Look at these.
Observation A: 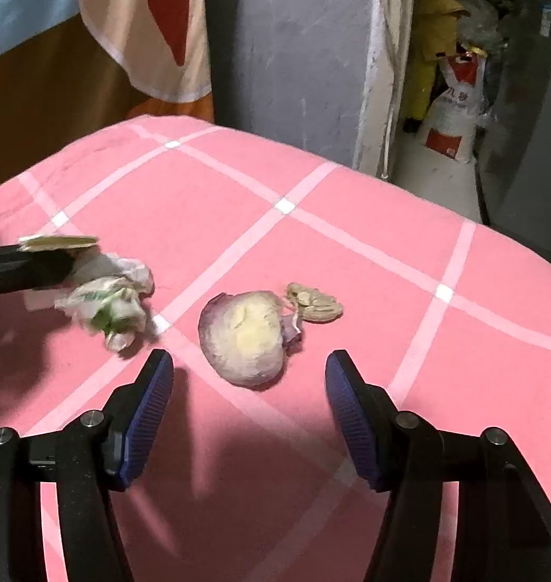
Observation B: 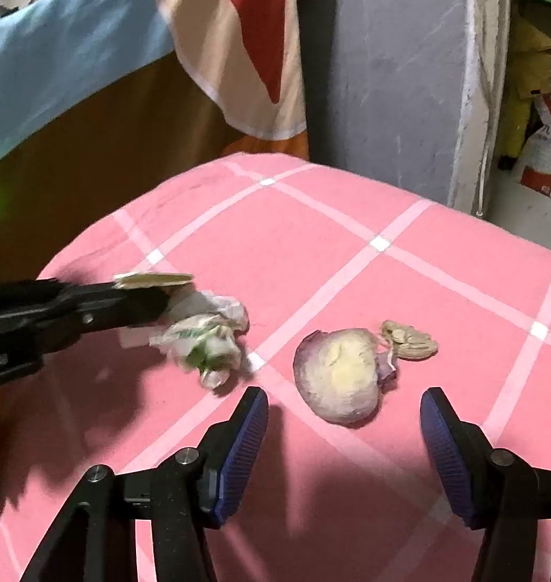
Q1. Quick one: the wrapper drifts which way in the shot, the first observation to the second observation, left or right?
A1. right

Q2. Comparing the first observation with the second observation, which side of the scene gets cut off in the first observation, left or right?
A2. left

